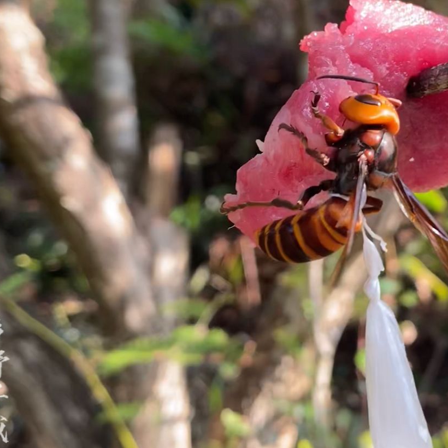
Question: please estimate depth for the white plastic strip marker at (389, 370)
Answer: ~0.135 metres.

